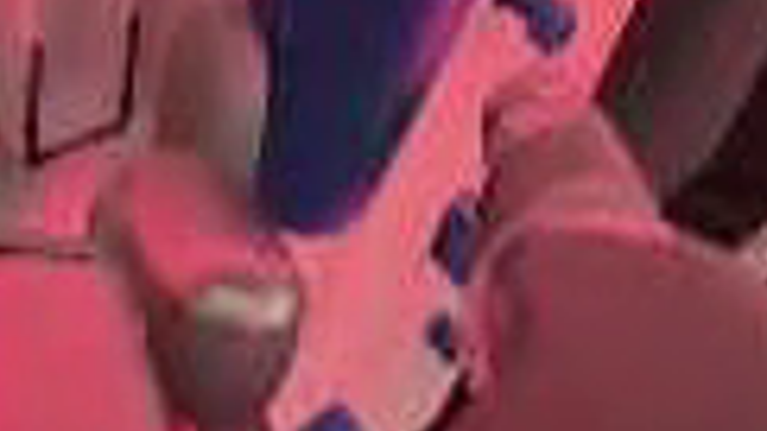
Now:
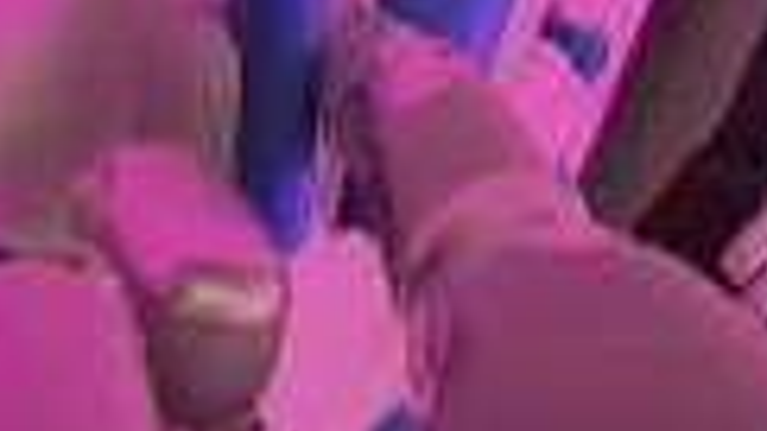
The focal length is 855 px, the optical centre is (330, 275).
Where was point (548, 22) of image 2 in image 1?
out of view
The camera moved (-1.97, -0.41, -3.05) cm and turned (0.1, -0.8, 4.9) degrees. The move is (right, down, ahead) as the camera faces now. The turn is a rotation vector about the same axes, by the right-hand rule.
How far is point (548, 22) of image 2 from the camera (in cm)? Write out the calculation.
Same point in image 1: out of view, so can't triangulate
Depth by eye ~ 24.4 cm
